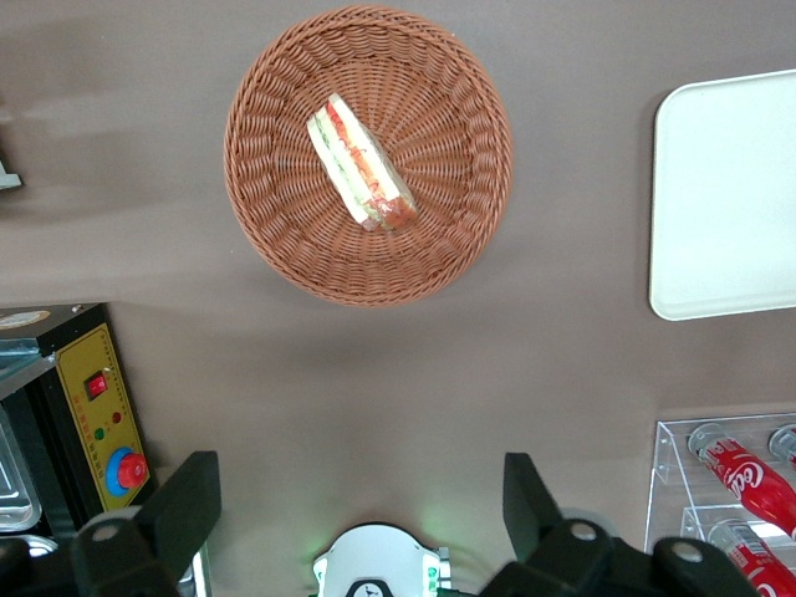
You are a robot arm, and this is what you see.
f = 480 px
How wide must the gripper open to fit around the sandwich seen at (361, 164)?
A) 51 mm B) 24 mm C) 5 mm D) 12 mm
A
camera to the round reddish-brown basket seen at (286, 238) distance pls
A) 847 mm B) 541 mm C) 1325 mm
B
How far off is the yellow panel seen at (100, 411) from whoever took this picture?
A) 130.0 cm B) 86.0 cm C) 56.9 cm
C
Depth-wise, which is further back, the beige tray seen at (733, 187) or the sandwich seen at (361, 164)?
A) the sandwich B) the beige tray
B
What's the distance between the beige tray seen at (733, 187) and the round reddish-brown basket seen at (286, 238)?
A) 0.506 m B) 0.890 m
A
